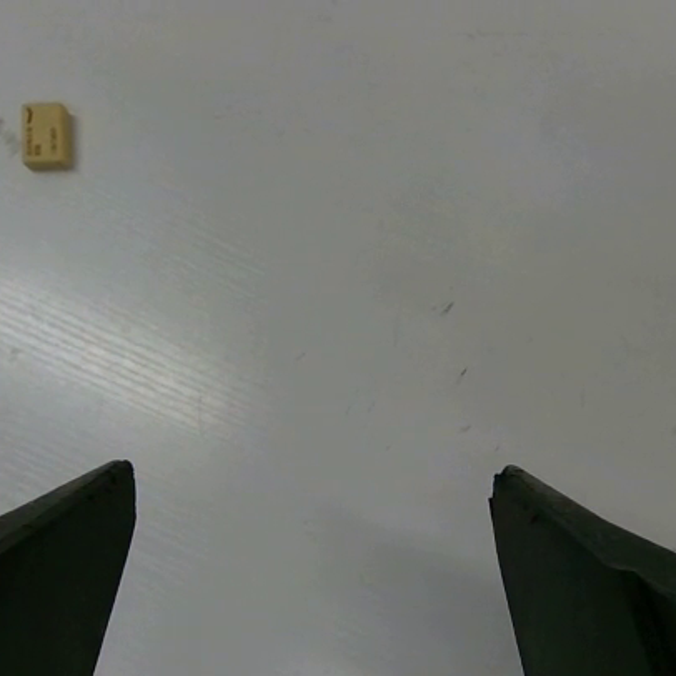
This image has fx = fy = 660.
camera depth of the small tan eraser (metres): 0.346
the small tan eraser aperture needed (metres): 0.025
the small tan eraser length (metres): 0.035
